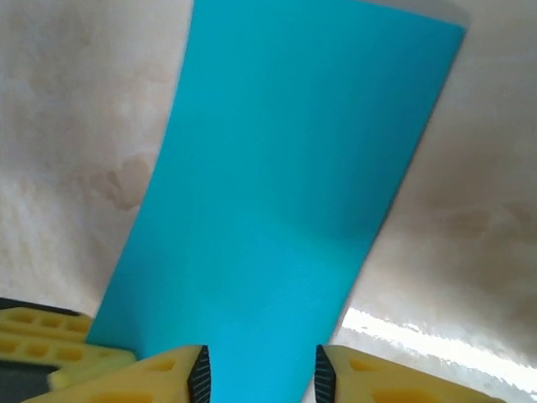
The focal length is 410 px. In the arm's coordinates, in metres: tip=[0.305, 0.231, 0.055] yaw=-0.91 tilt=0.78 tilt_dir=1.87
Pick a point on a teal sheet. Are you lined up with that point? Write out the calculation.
Teal sheet: pixel (307, 91)
Going straight down, the gripper lands at: (360, 304)
Error right in the image ≈ -0.019 m
Error up in the image ≈ 0.065 m
Image right, in the arm's axes = (cos(yaw), sin(yaw)) = (cos(-0.91), sin(-0.91)) = (0.614, -0.790)
Image up, in the arm's axes = (-sin(yaw), cos(yaw)) = (0.790, 0.614)
Move = error right × image right + error up × image up = -0.019 × (0.614, -0.790) + 0.065 × (0.790, 0.614) = (0.040, 0.055) m
Goal = tip + move = (0.305, 0.231) + (0.040, 0.055) = (0.345, 0.286) m
Distance to move = √(0.040² + 0.055²) = 0.068 m
Lined up (within 0.02 m)? 0.068 ≥ 0.02, so no
